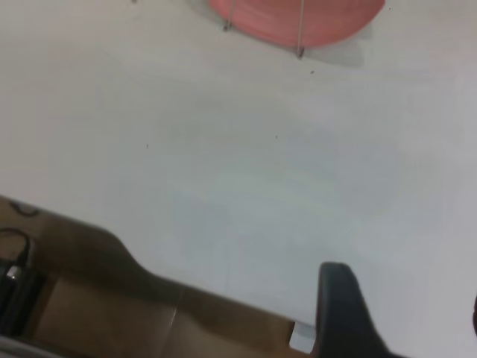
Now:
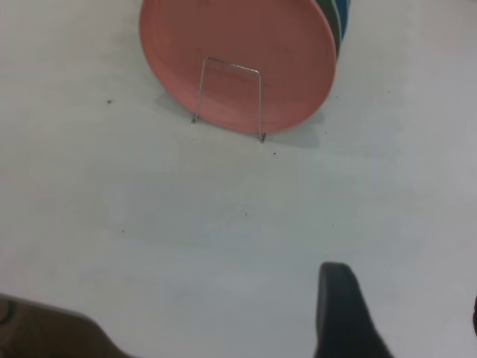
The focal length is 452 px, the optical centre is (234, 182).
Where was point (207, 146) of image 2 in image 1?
[239, 59]
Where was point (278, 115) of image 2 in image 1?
[321, 27]
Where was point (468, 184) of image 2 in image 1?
out of view
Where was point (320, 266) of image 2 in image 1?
[349, 198]
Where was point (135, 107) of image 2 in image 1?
[162, 9]
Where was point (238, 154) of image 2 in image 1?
[272, 70]
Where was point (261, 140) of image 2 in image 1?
[299, 55]
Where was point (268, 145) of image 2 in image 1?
[307, 61]
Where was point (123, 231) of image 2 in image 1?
[146, 147]
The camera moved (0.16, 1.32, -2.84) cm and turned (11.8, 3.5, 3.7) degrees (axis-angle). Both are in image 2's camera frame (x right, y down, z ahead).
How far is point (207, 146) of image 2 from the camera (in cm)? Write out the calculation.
Same point in image 1: (239, 59)
Lens distortion: small
Without the rotation = (239, 59) rotated by (-11.8, -3.5, -3.7) degrees = (207, 156)
Shift in y = 156 - 146 = 10 px
Pixels from centre = 156 - 182 = -26 px
Depth = (focal length * move down - pixels from centre * move ahead) / shift = (452 * 1.32 - (-26) * (-2.84)) / 10 = (596.64 - 73.84) / 10 = 522.8 / 10 = 52.3 cm
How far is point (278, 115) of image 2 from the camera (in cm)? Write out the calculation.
Same point in image 1: (321, 27)
Lens distortion: small
Without the rotation = (321, 27) rotated by (-11.8, -3.5, -3.7) degrees = (282, 122)
Shift in y = 122 - 115 = 7 px, too small to triangulate
Estimated depth ≈ 52.2 cm
